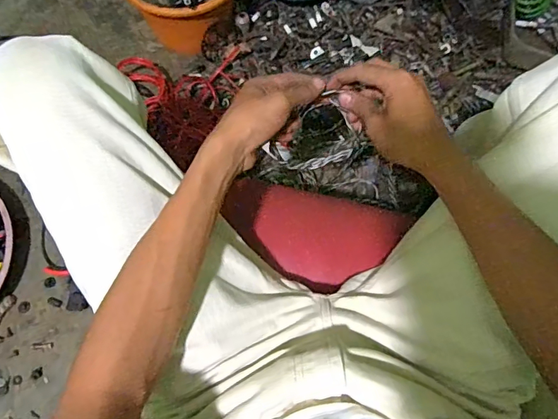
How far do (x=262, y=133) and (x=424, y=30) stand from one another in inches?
26.72

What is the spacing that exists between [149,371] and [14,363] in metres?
0.498

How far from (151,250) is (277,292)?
0.557 ft

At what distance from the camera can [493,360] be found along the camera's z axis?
0.423 metres

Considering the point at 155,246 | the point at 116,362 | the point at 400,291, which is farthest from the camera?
the point at 400,291

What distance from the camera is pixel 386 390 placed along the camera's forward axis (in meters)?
0.363

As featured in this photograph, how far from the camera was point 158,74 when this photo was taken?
2.878 feet

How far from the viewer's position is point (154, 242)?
0.356 m

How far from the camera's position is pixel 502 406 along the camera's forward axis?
0.425 metres

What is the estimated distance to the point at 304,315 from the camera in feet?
1.501

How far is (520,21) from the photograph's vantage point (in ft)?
3.281

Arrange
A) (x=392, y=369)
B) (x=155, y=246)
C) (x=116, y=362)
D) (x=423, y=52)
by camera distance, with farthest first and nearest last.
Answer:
(x=423, y=52) → (x=392, y=369) → (x=155, y=246) → (x=116, y=362)

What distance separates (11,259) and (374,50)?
0.778 meters

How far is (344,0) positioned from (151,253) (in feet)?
2.724

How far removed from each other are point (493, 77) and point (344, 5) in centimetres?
33.5

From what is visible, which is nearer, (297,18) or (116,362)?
(116,362)

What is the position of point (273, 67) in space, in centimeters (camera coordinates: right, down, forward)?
(-1.4, -28.8, 93.3)

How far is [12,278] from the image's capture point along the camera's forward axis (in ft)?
2.350

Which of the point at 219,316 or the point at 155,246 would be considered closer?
the point at 155,246

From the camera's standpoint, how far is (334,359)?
0.362 m

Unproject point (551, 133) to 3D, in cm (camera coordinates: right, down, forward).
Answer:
(22.7, -6.2, 39.7)

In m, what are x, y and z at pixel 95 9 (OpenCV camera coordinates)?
(-0.416, -0.447, 1.006)

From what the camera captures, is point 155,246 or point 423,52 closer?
point 155,246
